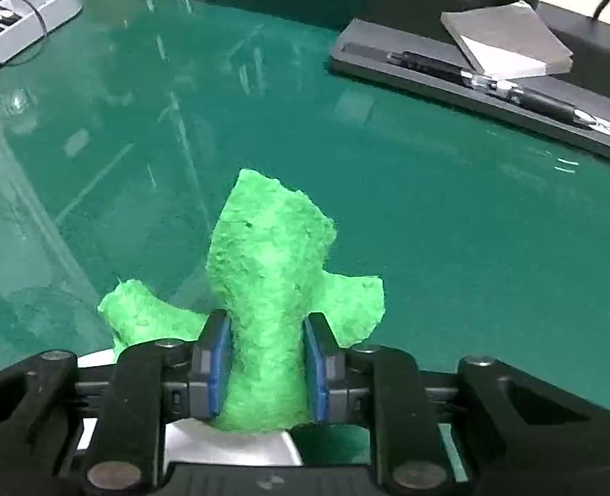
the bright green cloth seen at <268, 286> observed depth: 5.2 inches.
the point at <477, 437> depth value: 3.0 inches.
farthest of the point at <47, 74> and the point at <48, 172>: The point at <47, 74>.
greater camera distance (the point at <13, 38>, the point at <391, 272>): The point at <13, 38>.
